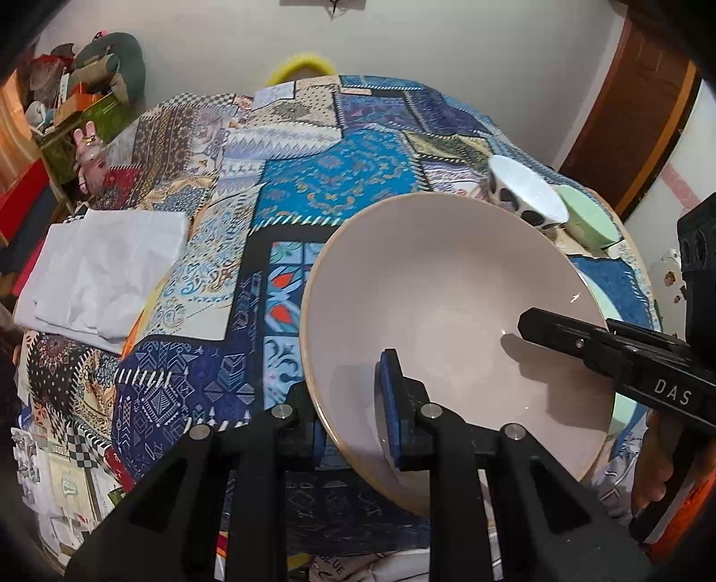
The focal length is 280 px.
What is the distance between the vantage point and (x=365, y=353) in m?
0.117

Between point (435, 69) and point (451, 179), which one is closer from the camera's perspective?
point (451, 179)

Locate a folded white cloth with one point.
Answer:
(103, 273)

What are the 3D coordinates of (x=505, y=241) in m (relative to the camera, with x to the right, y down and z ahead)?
(0.090, -0.030, 0.149)

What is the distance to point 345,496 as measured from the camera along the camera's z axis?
0.446ft

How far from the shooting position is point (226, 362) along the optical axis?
18.0 cm

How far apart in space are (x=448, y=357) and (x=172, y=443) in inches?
7.77

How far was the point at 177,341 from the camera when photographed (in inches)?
7.31

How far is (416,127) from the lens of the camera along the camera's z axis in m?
0.543

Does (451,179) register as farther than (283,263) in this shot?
Yes

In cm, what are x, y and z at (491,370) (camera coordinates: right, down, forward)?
(7.7, 4.7, 14.1)

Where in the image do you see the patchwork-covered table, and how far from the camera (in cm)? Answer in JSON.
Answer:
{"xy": [340, 179], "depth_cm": 33.1}

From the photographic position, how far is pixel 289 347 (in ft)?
0.632

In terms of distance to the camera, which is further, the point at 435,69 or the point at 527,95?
the point at 527,95

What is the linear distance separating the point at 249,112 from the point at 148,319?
0.658 meters

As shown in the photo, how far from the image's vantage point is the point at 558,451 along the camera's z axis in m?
0.090

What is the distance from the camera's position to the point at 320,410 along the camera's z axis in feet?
0.253

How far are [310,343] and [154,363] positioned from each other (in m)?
0.176

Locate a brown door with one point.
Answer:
[627,112]

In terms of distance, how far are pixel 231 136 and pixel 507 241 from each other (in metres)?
0.502
